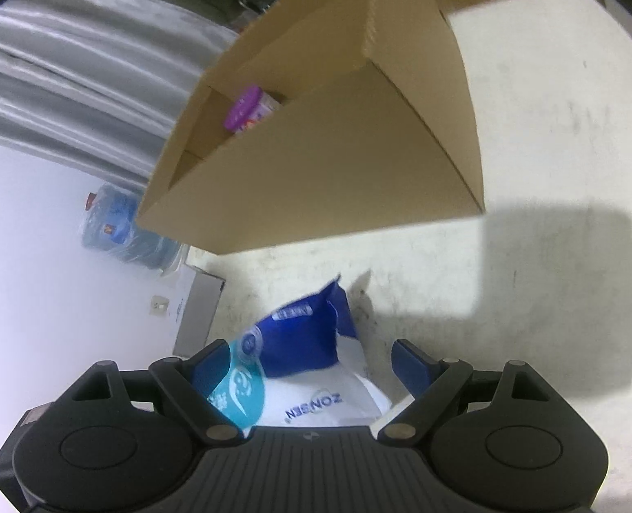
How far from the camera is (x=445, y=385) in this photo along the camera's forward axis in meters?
0.072

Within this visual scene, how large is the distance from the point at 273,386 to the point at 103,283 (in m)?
1.202

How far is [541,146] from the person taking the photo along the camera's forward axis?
0.131 meters

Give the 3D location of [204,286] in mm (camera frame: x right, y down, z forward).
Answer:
(-121, 32, 313)

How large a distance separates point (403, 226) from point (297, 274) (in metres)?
0.098

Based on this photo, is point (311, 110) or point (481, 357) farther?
point (481, 357)

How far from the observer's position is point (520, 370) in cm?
7.3

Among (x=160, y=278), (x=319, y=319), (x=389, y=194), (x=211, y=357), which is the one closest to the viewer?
(x=211, y=357)

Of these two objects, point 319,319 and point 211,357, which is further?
point 319,319

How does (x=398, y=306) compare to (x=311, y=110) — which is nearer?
(x=311, y=110)

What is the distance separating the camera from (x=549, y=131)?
127mm

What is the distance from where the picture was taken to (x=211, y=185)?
0.175m

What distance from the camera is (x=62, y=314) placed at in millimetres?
853

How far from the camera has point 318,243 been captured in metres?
0.238

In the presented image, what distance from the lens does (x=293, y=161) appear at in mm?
138

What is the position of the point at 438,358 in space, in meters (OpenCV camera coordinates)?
(0.065, 0.053, 0.144)

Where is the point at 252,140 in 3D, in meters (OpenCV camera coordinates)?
(-0.028, -0.052, 0.126)

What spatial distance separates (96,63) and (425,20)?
72.2cm

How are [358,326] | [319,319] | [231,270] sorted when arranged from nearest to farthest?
[319,319], [358,326], [231,270]

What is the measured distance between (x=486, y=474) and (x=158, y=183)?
35.8 cm

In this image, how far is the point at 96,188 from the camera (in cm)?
91.5

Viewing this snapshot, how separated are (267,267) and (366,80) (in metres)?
0.214

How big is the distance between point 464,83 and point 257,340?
8.30 inches
